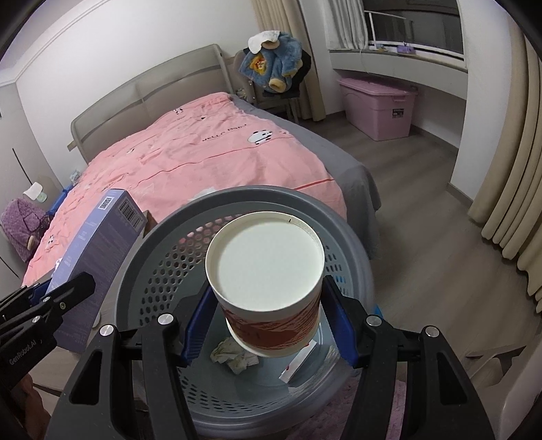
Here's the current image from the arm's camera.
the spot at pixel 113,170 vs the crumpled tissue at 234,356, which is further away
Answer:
Probably the spot at pixel 113,170.
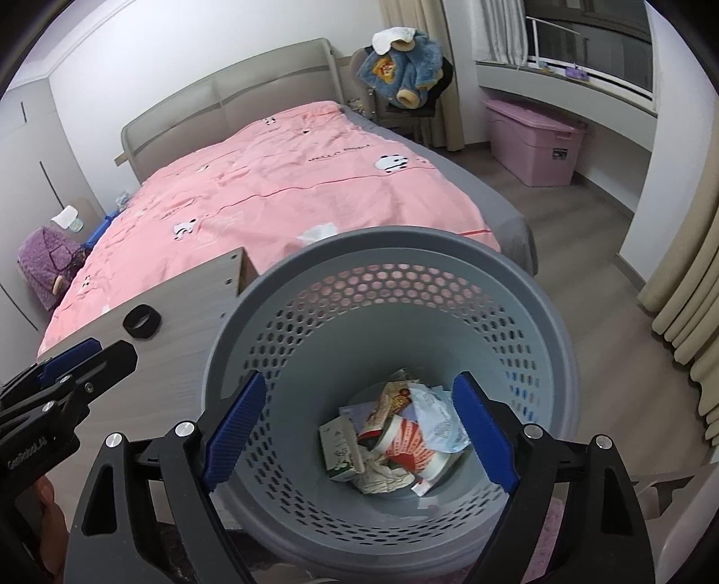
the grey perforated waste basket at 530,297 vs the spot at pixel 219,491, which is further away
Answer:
Probably the grey perforated waste basket at 530,297.
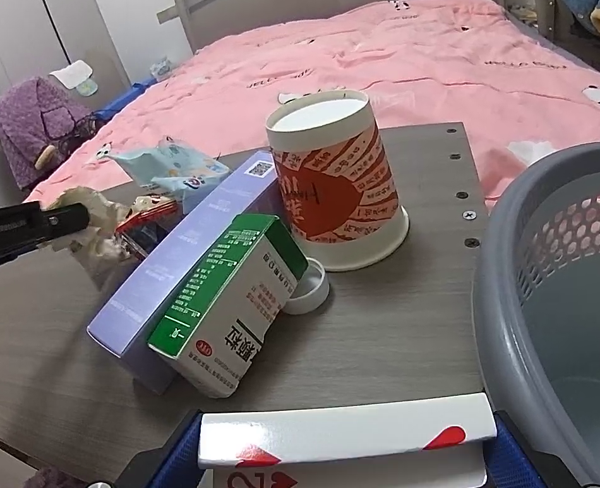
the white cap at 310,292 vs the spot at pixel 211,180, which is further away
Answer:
Probably the spot at pixel 211,180.
